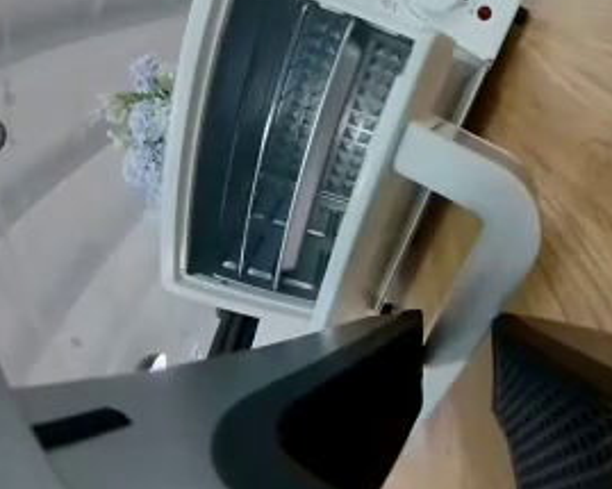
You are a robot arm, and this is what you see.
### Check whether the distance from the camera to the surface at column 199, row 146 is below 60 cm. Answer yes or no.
yes

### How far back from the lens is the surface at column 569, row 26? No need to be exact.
Its depth is about 15 cm.

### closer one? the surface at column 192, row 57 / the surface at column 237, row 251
Looks like the surface at column 192, row 57.

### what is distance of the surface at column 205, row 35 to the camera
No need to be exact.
27 cm from the camera.

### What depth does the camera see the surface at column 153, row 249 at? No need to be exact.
Somewhere near 679 cm.

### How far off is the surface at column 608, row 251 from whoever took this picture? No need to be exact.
Around 11 cm.

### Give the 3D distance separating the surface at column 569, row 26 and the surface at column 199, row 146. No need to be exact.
About 34 cm.

